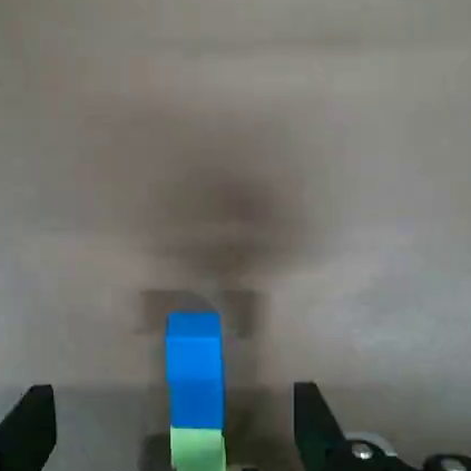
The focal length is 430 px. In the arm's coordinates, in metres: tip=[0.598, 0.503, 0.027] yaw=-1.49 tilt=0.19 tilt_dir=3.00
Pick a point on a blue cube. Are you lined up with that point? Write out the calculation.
Blue cube: at (195, 368)
Going straight down, the gripper lands at: (178, 387)
Error right in the picture ≈ 0.008 m
Error up in the picture ≈ 0.019 m
Picture right, in the arm's axes = (cos(yaw), sin(yaw)) = (cos(-1.49), sin(-1.49)) = (0.081, -0.997)
Picture up, in the arm's axes = (-sin(yaw), cos(yaw)) = (0.997, 0.081)
Move = error right · picture right + error up · picture up = 0.008 · (0.081, -0.997) + 0.019 · (0.997, 0.081) = (0.020, -0.006) m
Goal = tip + move = (0.598, 0.503) + (0.020, -0.006) = (0.618, 0.497) m
Distance to move = √(0.020² + (-0.006)²) = 0.021 m
Lined up (within 0.02 m)? 0.021 ≥ 0.02, so no
